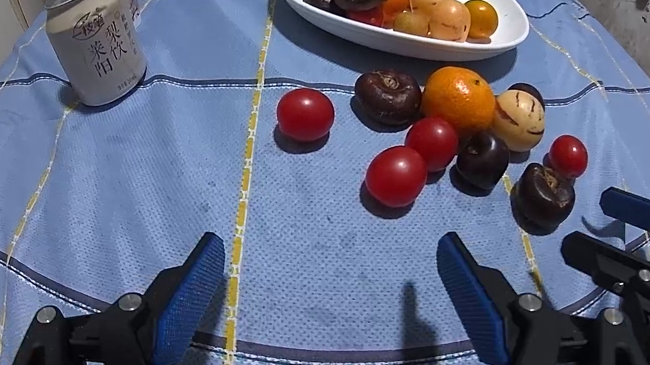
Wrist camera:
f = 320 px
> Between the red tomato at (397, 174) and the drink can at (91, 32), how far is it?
204 millimeters
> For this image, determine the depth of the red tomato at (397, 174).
151 millimeters
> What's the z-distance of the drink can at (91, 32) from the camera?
154 millimeters
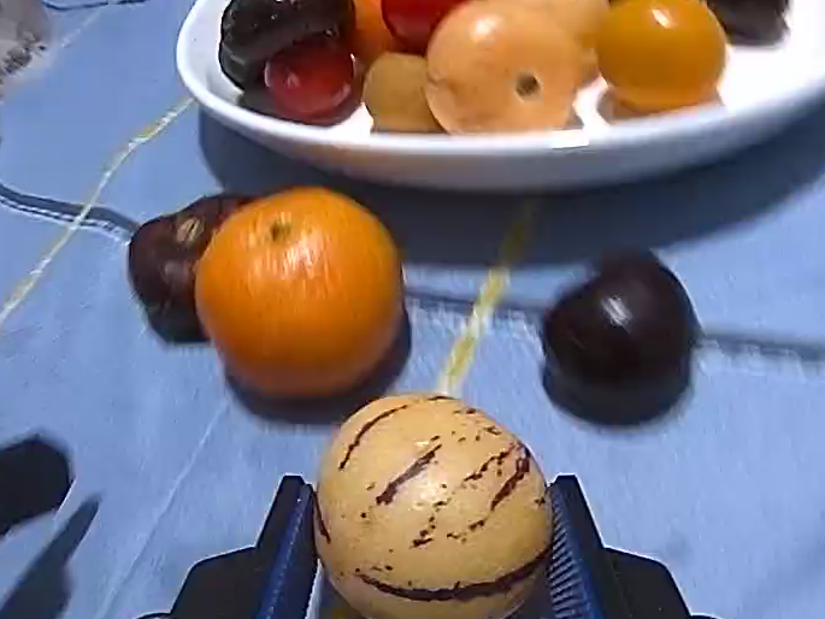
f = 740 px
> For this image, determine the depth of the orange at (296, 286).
144 millimeters
